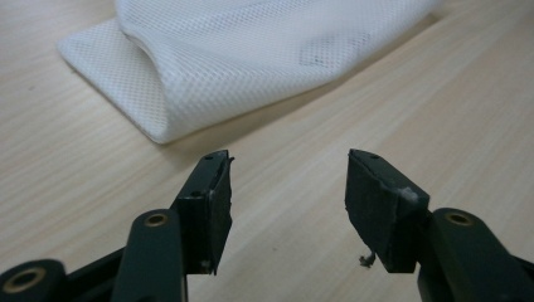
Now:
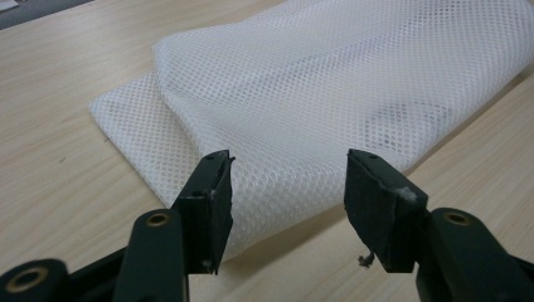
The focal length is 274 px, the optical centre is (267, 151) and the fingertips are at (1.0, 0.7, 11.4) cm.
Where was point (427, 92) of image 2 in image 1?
[352, 23]
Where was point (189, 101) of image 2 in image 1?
[150, 30]
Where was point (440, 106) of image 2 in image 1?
[362, 32]
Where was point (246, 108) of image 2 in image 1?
[200, 39]
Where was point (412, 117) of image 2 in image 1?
[338, 41]
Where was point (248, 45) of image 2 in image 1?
out of view
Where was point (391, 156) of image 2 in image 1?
[318, 70]
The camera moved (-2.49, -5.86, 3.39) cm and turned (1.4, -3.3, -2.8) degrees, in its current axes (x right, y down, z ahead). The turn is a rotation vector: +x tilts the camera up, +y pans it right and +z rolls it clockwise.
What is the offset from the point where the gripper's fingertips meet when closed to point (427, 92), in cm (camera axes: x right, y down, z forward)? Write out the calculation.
Same point in image 1: (352, 23)
Lens distortion: small
With the camera's turn undone = (352, 23) rotated by (-1.4, 3.3, 2.8) degrees = (375, 33)
Shift in y = 33 - 92 = -59 px
Pixels from centre = 33 - 151 = -118 px
Depth = (focal length · move down - pixels from centre · move ahead) / shift = (274 · (-5.86) - (-118) · 3.39) / (-59) = (-1605.64 - (-400.02)) / (-59) = -1205.62 / (-59) = 20.4 cm
Right of the camera = (x - centre x) · depth / focal length = (427 - 267) · 20.4 / 274 = 11.9 cm
Down from the camera = (y - centre y) · depth / focal length = (92 - 151) · 20.4 / 274 = -4.4 cm
Offset = (right, down, depth) - fingertips = (11.9, -4.4, 20.4) - (1.0, 0.7, 11.4) = (10.9, -5.1, 9.0) cm
If I closed now, would that point be between the fingertips? no
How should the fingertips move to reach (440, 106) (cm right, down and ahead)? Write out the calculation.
Same point in image 1: (362, 32)
Lens distortion: small
With the camera's turn undone = (362, 32) rotated by (-1.4, 3.3, 2.8) degrees = (385, 43)
Shift in y = 43 - 106 = -63 px
Pixels from centre = 43 - 151 = -108 px
Depth = (focal length · move down - pixels from centre · move ahead) / shift = (274 · (-5.86) - (-108) · 3.39) / (-63) = (-1605.64 - (-366.12)) / (-63) = -1239.52 / (-63) = 19.7 cm
Right of the camera ≈ 12.6 cm
Down from the camera ≈ -3.3 cm
Offset = (right, down, depth) - fingertips = (12.6, -3.3, 19.7) - (1.0, 0.7, 11.4) = (11.6, -4.0, 8.3) cm
If I closed now, would that point be between the fingertips? no
